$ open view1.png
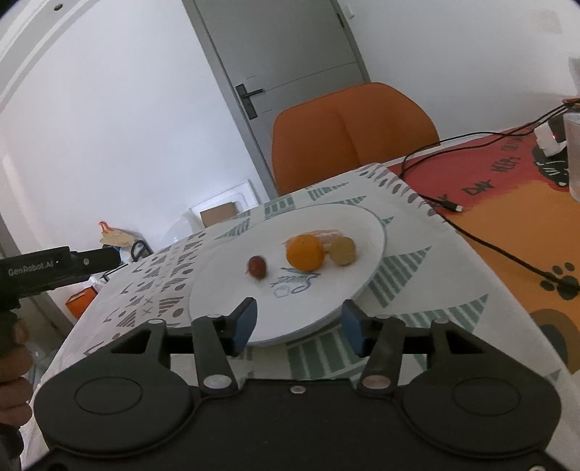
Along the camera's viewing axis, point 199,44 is 127.9 centimeters out.
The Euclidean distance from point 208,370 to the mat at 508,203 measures 34.9 centimeters.
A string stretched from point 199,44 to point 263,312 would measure 174.6 centimeters.
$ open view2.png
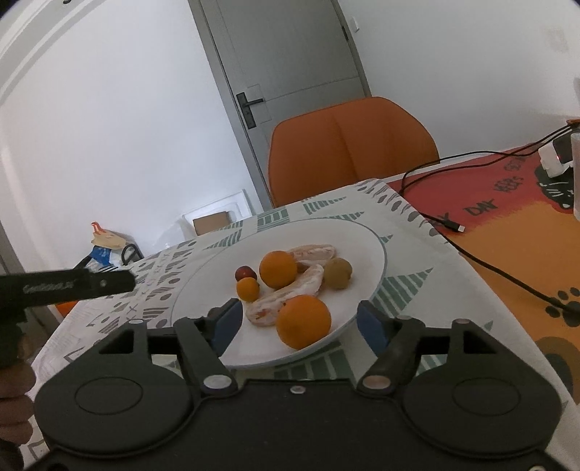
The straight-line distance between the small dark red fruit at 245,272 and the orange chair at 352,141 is 58.7 centimeters.
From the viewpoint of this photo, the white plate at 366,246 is 24.6 centimeters away.
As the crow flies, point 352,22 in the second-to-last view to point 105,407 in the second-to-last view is 182.9 centimeters.
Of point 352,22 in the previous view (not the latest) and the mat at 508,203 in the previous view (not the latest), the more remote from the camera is point 352,22 in the previous view (not the latest).
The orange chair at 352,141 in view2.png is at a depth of 73.4 centimeters.
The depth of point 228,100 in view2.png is 145.8 centimeters.
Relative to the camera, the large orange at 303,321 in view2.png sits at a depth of 18.3 centimeters.
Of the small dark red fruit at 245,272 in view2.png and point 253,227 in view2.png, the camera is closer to the small dark red fruit at 245,272 in view2.png.
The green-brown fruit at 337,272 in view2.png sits 23.9 centimeters from the camera.
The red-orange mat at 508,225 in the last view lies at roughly 24.8 centimeters from the camera.
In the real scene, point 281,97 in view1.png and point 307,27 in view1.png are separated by 51.3 centimeters, point to point.
